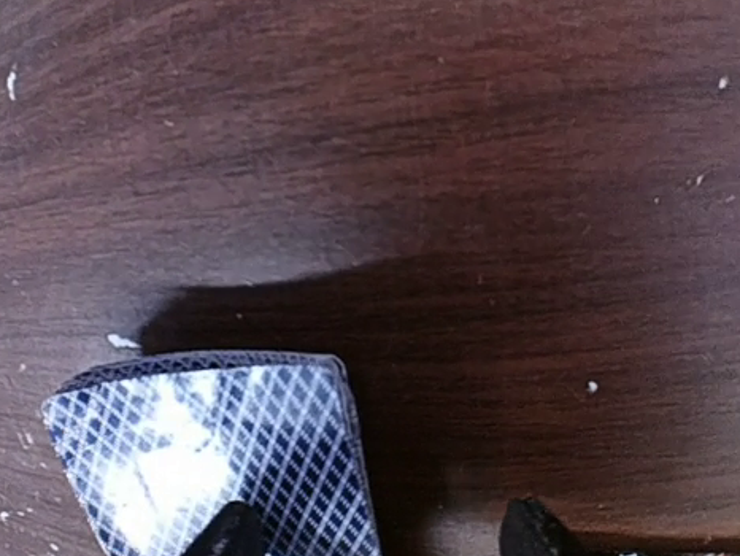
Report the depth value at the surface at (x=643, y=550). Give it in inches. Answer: approximately 4.0 in
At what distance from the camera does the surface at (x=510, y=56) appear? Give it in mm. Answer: approximately 83 mm
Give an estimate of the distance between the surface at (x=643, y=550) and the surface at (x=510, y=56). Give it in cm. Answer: approximately 10.9 cm
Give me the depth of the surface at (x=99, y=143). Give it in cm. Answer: approximately 10.4 cm
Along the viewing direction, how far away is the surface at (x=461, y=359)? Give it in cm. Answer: approximately 9.9 cm
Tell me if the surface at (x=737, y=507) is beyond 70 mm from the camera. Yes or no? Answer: yes
